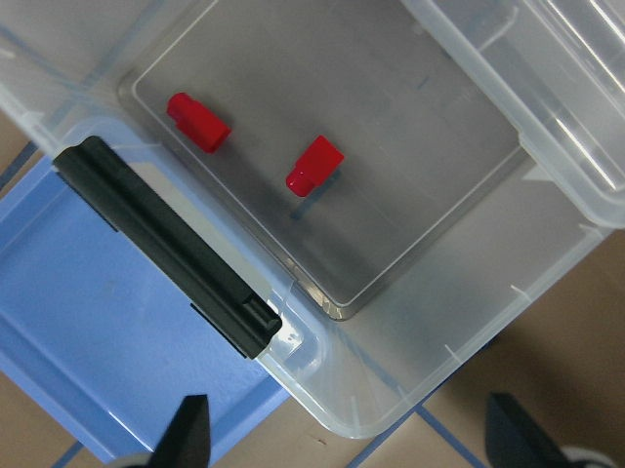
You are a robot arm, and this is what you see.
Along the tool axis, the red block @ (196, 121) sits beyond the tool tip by 27.0 cm.
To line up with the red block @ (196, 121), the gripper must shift left.
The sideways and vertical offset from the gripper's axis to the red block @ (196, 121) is 12.1 cm to the left and 13.5 cm up.
